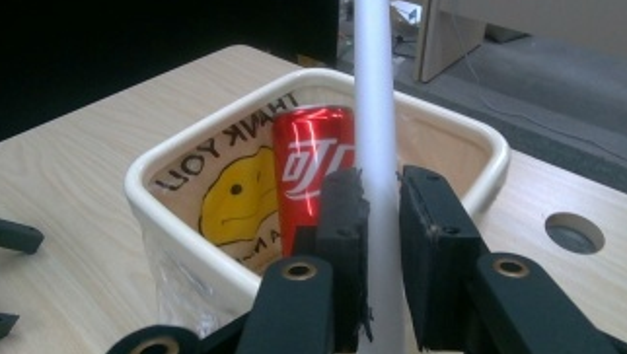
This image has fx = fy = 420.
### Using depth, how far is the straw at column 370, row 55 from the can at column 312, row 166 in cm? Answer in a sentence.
The distance of the straw at column 370, row 55 from the can at column 312, row 166 is about 13.0 cm.

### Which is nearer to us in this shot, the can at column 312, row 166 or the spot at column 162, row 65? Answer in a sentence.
Comparing the can at column 312, row 166 and the spot at column 162, row 65, the smaller distance from the camera belongs to the can at column 312, row 166.

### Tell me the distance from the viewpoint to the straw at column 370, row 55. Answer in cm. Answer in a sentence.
The straw at column 370, row 55 lies at roughly 13.0 cm from the camera.

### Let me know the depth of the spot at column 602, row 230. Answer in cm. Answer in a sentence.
The depth of the spot at column 602, row 230 is 36.0 cm.

